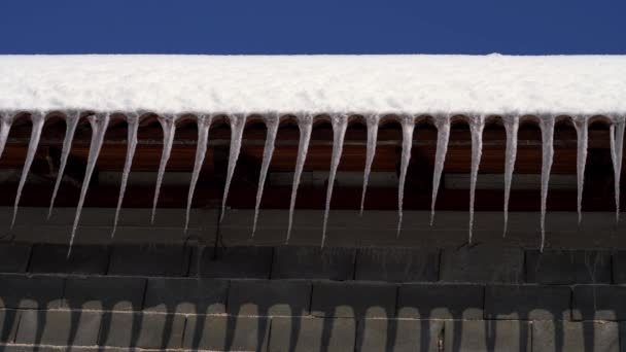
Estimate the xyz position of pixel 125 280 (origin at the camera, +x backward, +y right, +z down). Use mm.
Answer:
(-4809, -922, 513)

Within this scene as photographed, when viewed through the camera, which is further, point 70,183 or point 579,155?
point 70,183

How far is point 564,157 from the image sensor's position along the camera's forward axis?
4402mm

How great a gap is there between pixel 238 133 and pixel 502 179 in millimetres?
1426

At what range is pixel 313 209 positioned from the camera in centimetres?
488

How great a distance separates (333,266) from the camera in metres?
4.72

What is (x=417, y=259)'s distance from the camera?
469 cm

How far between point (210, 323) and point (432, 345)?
3.44 feet

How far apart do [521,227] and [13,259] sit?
2.54 metres

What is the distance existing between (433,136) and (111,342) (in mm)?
1819

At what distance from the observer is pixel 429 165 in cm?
460

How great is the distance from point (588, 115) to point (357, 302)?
53.9 inches

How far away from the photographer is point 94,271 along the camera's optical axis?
4.88 m

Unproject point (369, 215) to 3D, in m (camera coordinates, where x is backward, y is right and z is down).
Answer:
(-4.83, 0.28, 0.20)

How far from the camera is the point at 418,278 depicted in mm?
4629

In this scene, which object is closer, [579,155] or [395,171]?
[579,155]

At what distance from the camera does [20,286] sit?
4879 mm

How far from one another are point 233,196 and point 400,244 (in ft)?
2.88

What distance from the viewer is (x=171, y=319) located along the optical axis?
4664mm

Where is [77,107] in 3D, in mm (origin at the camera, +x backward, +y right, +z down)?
(-4297, -1032, -300)

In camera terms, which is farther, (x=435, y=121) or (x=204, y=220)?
(x=204, y=220)
